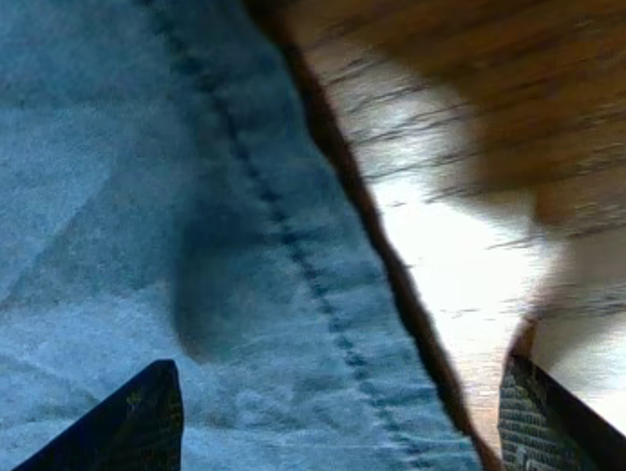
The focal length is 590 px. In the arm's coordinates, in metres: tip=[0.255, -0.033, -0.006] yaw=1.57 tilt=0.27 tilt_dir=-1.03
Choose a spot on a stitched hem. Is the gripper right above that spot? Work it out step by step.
Stitched hem: at (312, 281)
Going straight down, the gripper lands at: (352, 356)
Gap right in the image ≈ -0.007 m
Gap up in the image ≈ 0.016 m
Image right, in the arm's axes = (cos(yaw), sin(yaw)) = (cos(1.57), sin(1.57)) = (0.001, 1.000)
Image up, in the arm's axes = (-sin(yaw), cos(yaw)) = (-1.000, 0.001)
Move = gap right × image right + gap up × image up = -0.007 × (0.001, 1.000) + 0.016 × (-1.000, 0.001) = (-0.016, -0.007) m
Target = tip + move = (0.255, -0.033) + (-0.016, -0.007) = (0.239, -0.040) m
Distance to move = √((-0.016)² + (-0.007)²) = 0.017 m
Lined up (within 0.02 m)? 0.017 < 0.02, so yes
